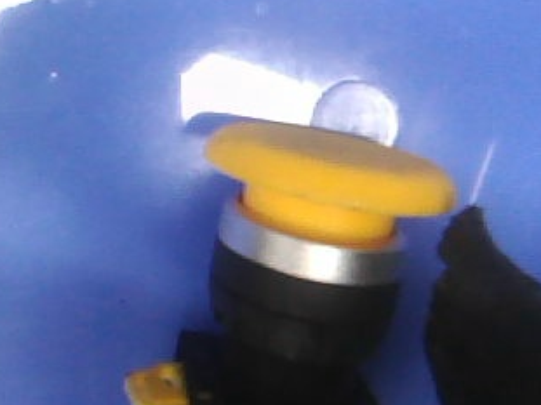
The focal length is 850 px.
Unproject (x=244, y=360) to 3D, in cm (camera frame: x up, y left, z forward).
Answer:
(-2.4, 0.4, 13.5)

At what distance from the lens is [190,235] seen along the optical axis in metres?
0.158

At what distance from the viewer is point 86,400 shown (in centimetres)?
15.9

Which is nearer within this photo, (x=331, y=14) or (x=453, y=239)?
(x=453, y=239)

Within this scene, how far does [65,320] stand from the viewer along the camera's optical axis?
0.156 metres

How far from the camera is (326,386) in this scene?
0.136 meters

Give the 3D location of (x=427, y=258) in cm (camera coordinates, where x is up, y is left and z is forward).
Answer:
(-1.0, -2.8, 16.4)

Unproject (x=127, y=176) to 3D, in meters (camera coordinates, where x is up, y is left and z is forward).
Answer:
(0.005, 0.026, 0.155)

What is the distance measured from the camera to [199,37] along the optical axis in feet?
0.502

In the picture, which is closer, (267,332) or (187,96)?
(267,332)

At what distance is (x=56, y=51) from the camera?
0.149 m

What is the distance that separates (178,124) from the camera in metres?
0.155

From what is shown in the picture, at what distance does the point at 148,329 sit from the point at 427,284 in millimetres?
52

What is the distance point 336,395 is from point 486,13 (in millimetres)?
74

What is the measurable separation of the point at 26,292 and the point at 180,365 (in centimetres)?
3.3

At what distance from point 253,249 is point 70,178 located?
42 millimetres

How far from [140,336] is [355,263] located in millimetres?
50

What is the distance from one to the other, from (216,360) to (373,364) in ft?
0.123

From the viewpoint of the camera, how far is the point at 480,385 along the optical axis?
0.105m

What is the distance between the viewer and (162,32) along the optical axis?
0.498 feet
